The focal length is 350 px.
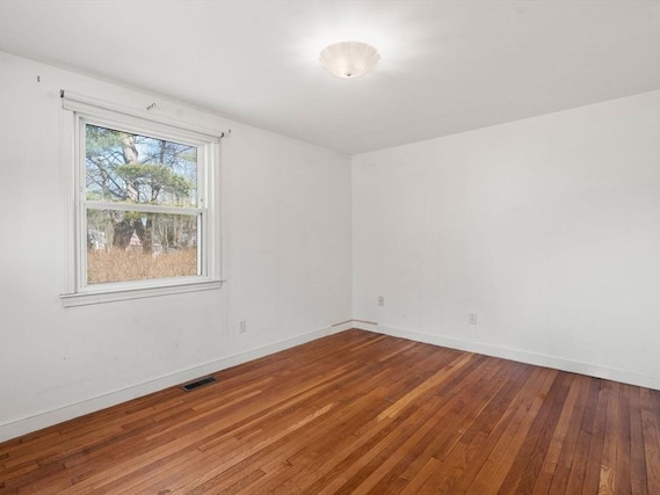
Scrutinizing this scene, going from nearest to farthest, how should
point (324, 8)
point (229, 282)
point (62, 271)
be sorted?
point (324, 8) < point (62, 271) < point (229, 282)

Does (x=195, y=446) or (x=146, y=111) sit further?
(x=146, y=111)

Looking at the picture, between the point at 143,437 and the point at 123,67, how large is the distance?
2.52 meters

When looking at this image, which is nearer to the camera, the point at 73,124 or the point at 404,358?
the point at 73,124

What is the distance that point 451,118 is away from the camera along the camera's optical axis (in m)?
3.50

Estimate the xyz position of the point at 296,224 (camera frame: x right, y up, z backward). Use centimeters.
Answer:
(-41, 28, -423)

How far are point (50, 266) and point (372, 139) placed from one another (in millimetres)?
3387

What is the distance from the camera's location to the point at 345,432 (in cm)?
229

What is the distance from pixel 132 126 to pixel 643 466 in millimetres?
4093

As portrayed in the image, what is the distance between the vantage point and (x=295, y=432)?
2.29m

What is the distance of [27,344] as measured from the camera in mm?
2322

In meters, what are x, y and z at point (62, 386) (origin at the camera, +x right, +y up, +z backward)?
(-1.88, -0.98, -2.46)

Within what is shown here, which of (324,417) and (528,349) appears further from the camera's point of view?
(528,349)

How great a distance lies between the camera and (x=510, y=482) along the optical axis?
1.81 m

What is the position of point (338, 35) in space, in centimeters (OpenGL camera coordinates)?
(5, 126, -207)

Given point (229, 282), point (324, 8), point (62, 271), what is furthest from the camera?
point (229, 282)

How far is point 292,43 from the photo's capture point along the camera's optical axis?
2147 mm

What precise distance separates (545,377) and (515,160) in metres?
2.12

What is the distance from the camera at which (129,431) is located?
2335 mm

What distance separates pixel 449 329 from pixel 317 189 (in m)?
2.36

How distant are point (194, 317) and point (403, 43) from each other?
9.10 feet

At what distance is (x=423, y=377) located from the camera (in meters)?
3.21

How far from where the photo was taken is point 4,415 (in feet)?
7.34
